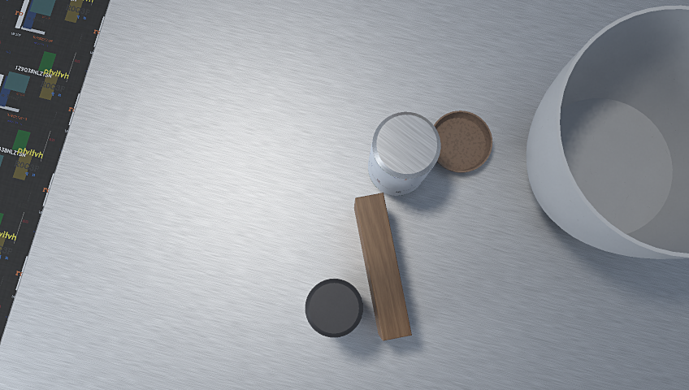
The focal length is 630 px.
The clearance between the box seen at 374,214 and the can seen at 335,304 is 13 millimeters.
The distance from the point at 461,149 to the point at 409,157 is 141 millimeters.
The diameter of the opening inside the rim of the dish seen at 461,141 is 67 millimeters.
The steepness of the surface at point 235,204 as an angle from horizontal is 0 degrees.
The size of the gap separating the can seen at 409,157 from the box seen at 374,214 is 13 millimeters.
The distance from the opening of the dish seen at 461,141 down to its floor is 13 millimeters.
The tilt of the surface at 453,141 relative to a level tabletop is 0 degrees.
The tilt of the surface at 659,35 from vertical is 3 degrees.
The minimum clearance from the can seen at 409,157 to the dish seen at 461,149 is 8 millimeters.
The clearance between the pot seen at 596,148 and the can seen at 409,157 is 90 millimeters.
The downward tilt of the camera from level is 82 degrees.
